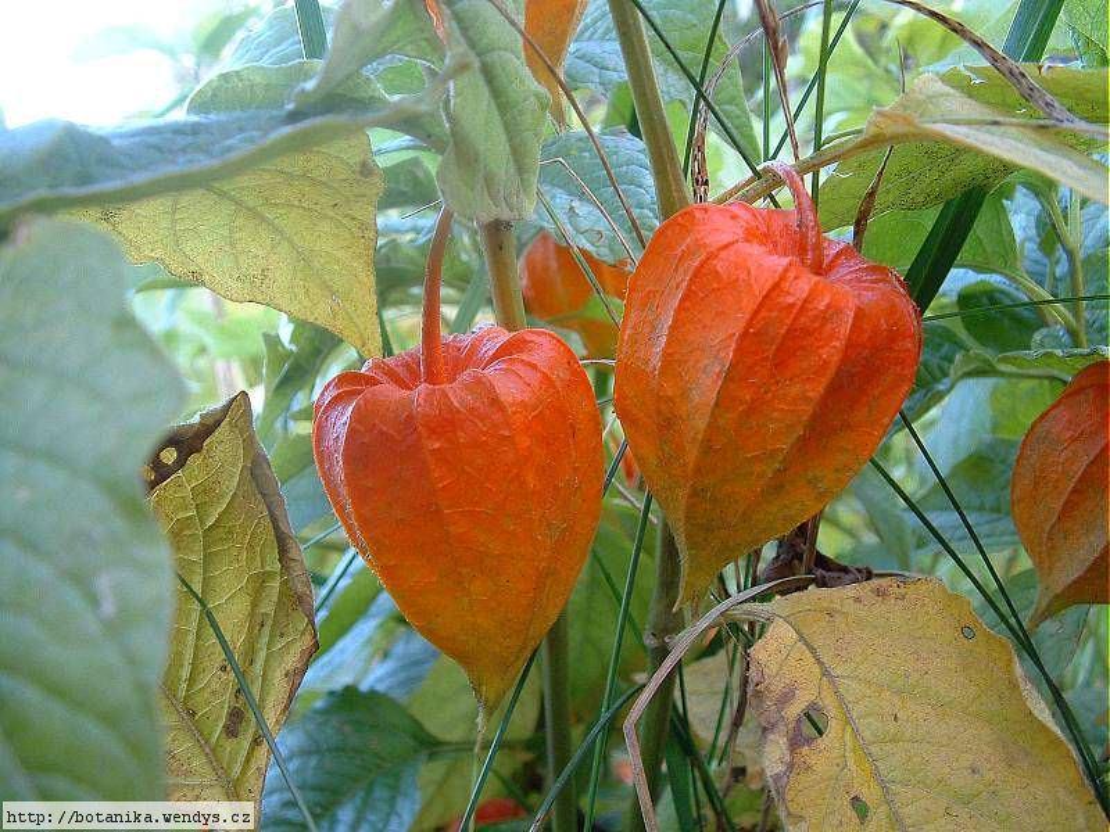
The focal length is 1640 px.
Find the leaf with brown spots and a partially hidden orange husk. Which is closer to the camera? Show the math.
Leaf with brown spots: pixel (239, 595), depth ~ 25.3 cm
Partially hidden orange husk: pixel (570, 291), depth ~ 34.6 cm
Compare the depths: 25.3 < 34.6
Closer: leaf with brown spots
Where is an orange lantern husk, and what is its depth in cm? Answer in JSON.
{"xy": [466, 487], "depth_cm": 21.3}
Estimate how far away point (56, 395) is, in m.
0.16
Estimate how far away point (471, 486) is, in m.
0.21
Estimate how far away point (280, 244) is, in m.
0.24
